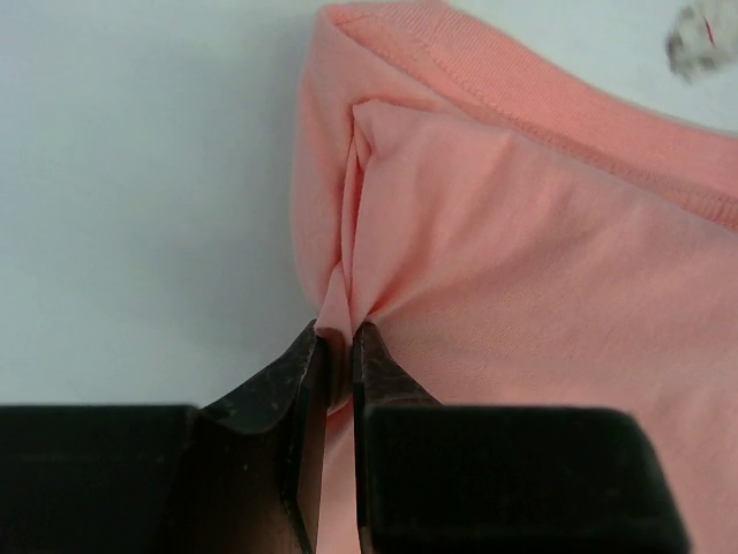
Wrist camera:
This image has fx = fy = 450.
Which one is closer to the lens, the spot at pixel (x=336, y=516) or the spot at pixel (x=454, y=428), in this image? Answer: The spot at pixel (x=454, y=428)
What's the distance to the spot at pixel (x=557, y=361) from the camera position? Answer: 15.4cm
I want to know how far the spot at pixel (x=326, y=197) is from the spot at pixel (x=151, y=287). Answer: 7.2cm
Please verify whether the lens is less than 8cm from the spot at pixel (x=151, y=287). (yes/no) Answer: No
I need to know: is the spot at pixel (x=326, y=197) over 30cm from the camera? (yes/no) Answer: No
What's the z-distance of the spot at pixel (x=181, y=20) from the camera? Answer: 14.0cm
